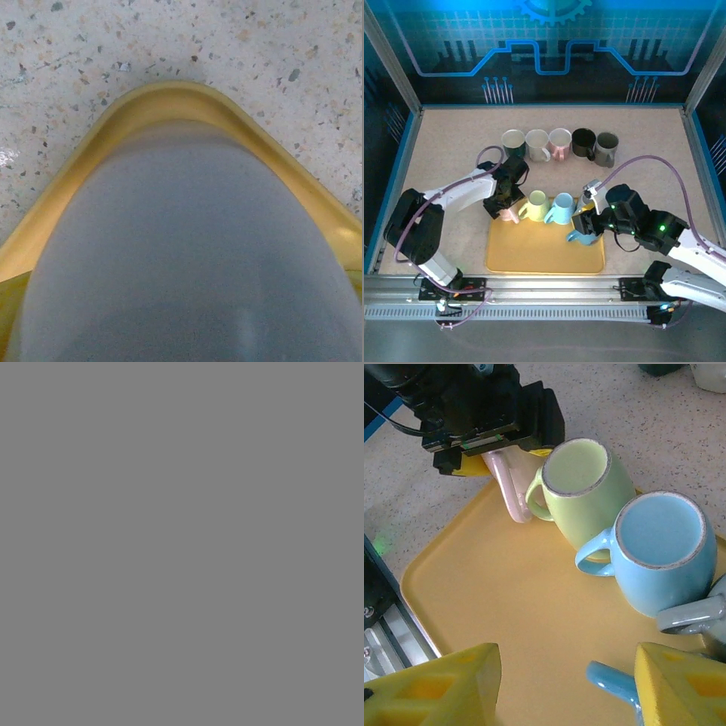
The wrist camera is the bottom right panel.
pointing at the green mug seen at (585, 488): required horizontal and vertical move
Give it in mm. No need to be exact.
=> 15 right, 14 up
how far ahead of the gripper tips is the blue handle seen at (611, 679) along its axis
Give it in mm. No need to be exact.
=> 66
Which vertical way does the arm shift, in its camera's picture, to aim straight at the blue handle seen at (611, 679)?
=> down
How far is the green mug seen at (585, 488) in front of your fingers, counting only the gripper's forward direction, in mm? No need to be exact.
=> 149
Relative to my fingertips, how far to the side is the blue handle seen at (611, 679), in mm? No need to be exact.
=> 30 right
